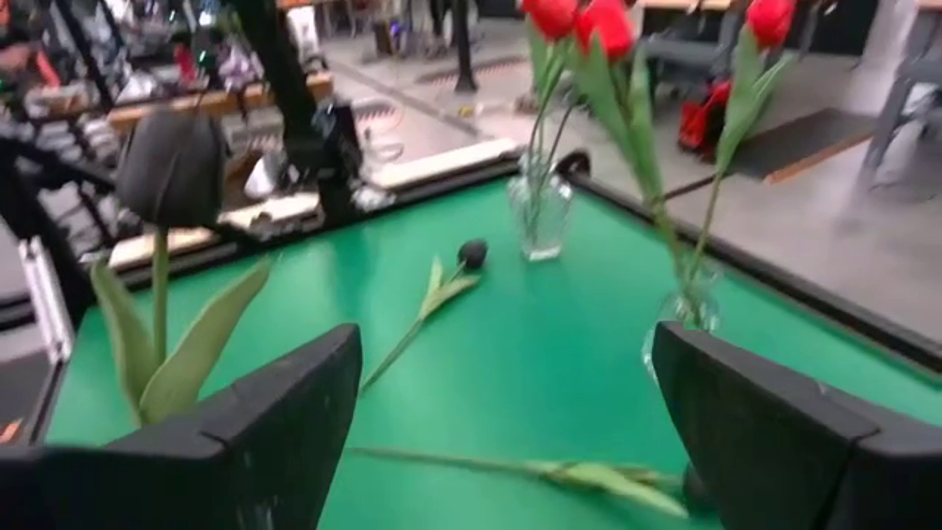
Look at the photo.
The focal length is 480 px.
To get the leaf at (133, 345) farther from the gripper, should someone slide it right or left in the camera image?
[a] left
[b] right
a
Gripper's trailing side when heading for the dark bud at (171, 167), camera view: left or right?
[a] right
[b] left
a
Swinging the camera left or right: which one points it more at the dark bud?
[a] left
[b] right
a
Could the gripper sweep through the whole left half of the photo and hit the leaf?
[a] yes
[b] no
a
